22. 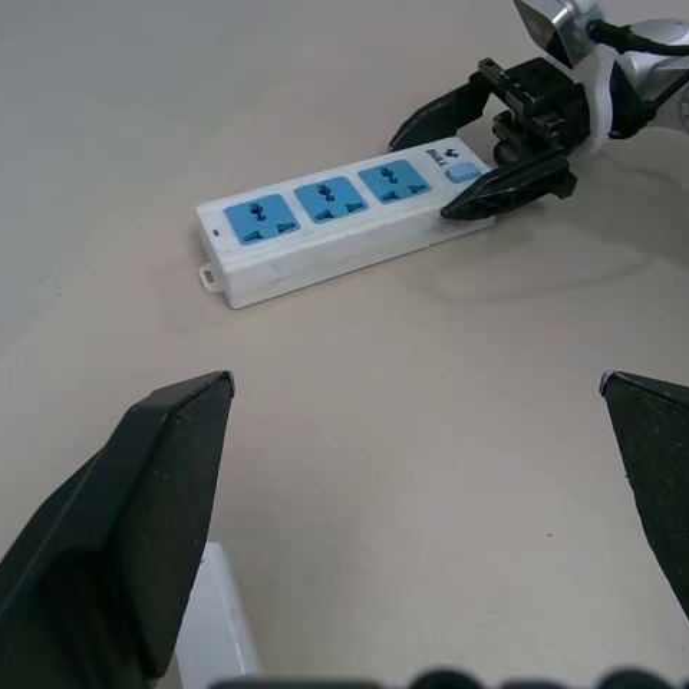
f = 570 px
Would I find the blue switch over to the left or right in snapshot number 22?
right

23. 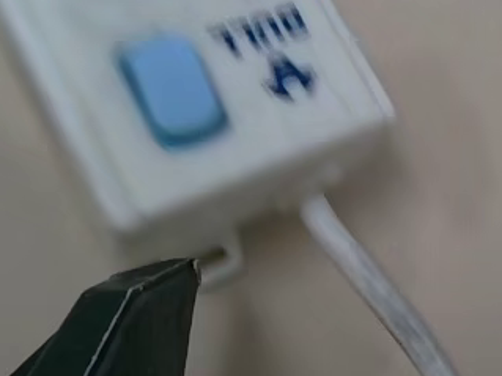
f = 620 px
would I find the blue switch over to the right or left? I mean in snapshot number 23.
left

